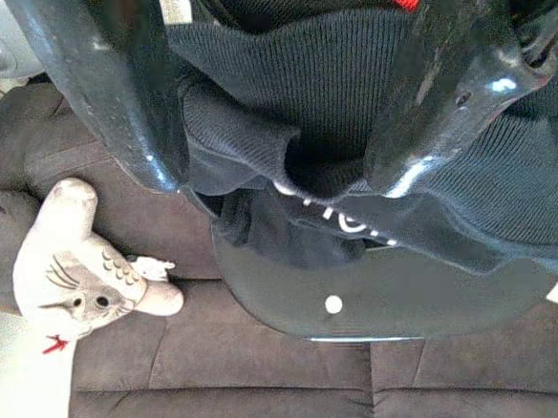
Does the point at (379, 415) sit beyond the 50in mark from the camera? No.
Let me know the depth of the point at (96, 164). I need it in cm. Approx. 71.2cm.
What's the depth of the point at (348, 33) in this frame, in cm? Approx. 9.8cm.
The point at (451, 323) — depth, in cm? Approx. 44.0cm.
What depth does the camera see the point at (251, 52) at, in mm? Approx. 108mm.
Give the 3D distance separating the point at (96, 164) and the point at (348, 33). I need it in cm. Approx. 71.3cm.
